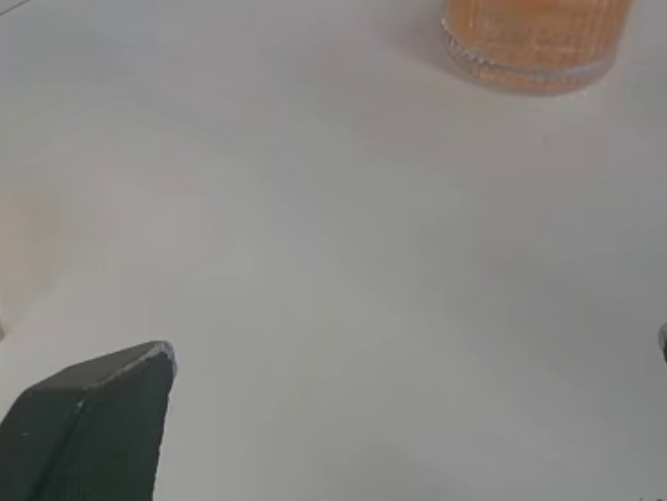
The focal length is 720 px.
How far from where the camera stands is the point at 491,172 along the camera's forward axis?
235mm

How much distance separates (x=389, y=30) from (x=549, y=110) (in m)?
0.075

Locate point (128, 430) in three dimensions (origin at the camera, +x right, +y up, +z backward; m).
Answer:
(-0.024, -0.021, -0.082)

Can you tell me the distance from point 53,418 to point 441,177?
18.0 cm

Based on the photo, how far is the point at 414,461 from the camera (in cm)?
16.8

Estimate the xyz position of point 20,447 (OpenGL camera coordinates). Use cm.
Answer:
(-2.9, -1.8, -6.6)

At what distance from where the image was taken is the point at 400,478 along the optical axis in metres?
0.166

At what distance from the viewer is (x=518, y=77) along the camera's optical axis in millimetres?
251

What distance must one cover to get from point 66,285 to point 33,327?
0.016m

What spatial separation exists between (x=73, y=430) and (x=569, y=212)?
18.4 centimetres

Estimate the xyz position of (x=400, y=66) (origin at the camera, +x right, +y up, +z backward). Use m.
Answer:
(0.025, 0.069, -0.275)

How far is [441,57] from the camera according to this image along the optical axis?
27.6cm

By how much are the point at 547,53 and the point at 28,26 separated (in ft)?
0.704

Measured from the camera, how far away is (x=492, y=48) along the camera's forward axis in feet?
0.817

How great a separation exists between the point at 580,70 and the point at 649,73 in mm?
35

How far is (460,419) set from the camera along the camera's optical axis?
0.175 meters

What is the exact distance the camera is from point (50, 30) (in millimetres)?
308

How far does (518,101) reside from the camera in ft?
0.847
